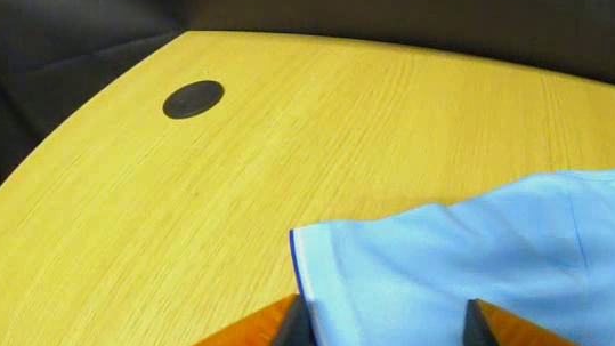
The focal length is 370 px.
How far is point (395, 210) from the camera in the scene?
0.578ft

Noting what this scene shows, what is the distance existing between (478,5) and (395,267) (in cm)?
23.4

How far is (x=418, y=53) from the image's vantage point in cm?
28.6

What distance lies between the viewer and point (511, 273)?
0.139 m

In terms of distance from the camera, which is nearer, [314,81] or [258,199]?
[258,199]

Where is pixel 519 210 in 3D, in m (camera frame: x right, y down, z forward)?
(0.102, 0.022, 0.155)

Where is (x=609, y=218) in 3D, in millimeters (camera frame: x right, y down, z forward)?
(153, 30, 139)

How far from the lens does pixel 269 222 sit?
0.607 feet

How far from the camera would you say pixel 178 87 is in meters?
0.304

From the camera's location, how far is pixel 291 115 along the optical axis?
24.7cm

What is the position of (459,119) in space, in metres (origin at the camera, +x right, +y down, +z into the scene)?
(0.097, -0.039, 0.218)

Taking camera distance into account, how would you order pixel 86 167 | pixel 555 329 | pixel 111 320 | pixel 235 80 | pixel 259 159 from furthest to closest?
pixel 235 80
pixel 86 167
pixel 259 159
pixel 111 320
pixel 555 329

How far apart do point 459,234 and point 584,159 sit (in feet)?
0.353

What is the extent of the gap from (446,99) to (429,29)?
9.2 centimetres

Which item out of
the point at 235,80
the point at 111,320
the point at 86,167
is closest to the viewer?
the point at 111,320

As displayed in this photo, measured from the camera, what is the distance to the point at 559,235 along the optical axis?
14.2 cm

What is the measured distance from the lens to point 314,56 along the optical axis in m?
0.304

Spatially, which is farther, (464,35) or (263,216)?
(464,35)

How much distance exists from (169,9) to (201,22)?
48 millimetres

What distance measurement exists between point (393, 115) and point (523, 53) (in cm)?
14.3

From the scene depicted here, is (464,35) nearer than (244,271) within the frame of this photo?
No

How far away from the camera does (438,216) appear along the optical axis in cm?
16.1

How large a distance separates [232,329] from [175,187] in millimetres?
119
